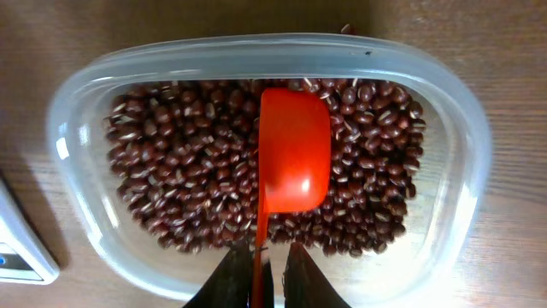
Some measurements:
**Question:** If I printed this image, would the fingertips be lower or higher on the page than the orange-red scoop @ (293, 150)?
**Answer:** lower

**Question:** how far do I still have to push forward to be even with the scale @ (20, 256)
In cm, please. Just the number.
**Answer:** 10

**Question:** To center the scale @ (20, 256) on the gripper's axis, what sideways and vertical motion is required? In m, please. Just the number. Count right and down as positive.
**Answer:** [-0.21, 0.11]

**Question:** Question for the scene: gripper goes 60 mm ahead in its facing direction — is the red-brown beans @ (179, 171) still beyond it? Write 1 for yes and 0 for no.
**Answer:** 0

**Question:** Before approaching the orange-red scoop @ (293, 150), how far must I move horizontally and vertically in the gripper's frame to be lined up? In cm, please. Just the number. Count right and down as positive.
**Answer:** [1, -3]

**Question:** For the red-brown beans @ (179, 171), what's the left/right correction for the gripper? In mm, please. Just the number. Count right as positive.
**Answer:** -42

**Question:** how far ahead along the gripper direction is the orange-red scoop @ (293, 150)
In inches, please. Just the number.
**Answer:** 1

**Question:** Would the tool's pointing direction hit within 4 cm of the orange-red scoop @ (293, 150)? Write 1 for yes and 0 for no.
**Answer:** 1

